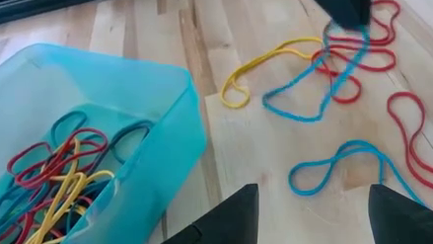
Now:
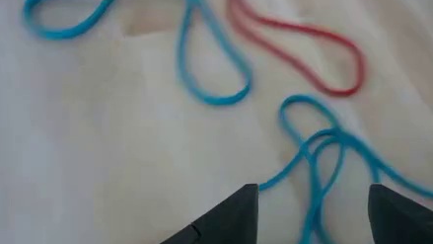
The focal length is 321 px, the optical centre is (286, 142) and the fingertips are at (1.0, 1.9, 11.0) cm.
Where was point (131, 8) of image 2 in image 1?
[345, 170]
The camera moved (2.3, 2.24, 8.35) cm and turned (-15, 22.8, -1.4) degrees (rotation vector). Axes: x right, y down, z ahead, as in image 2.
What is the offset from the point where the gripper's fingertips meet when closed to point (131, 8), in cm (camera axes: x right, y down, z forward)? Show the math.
Match in image 1: (345, 170)
Lens distortion: small
With the camera's turn undone = (345, 170) rotated by (15, -22.8, 1.4) degrees = (215, 84)
Parallax in x = 215 - 131 = 84 px
Pixels from centre = 215 - 286 = -71 px
Depth = (focal length * move right - pixels from centre * move ahead) / parallax = (321 * 2.3 - (-71) * 8.35) / 84 = (738.3 - (-592.85)) / 84 = 1331.15 / 84 = 15.8 cm
Right of the camera = (x - centre x) * depth / focal length = (131 - 286) * 15.8 / 321 = -7.6 cm
Down from the camera = (y - centre y) * depth / focal length = (8 - 142) * 15.8 / 321 = -6.6 cm
From the fingertips = (right, down, depth) - fingertips = (-7.6, -6.6, 15.8) - (1.0, 1.9, 11.0) = (-8.6, -8.5, 4.8) cm
Is that point where the fingertips would close? no
